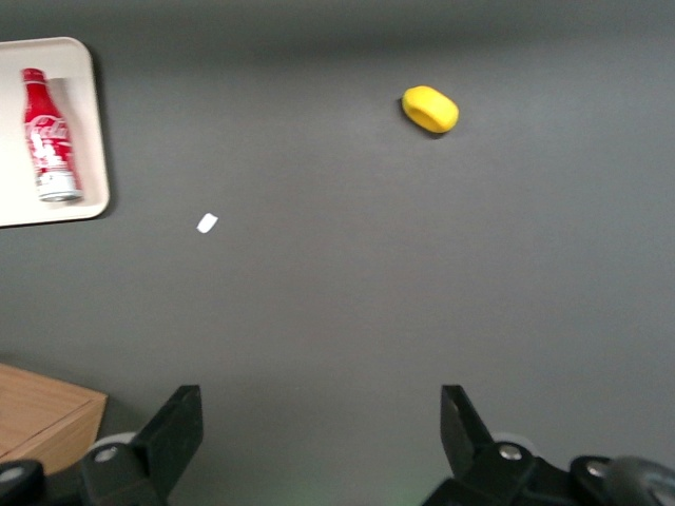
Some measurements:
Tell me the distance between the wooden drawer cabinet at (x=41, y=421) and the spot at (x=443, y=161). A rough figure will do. 0.67 m
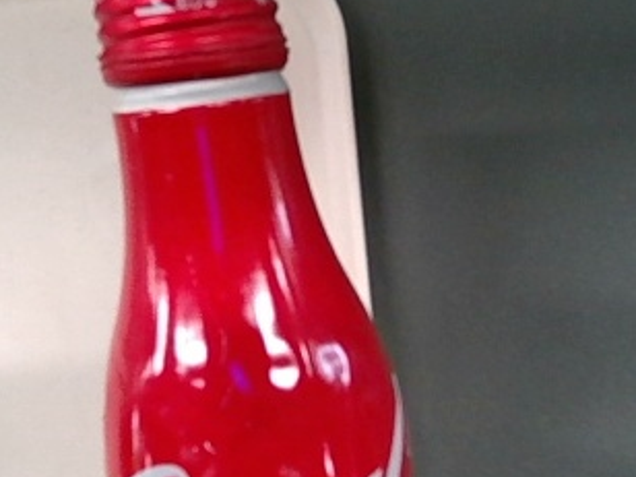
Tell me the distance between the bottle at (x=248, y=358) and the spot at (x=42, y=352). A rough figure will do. 0.16 m
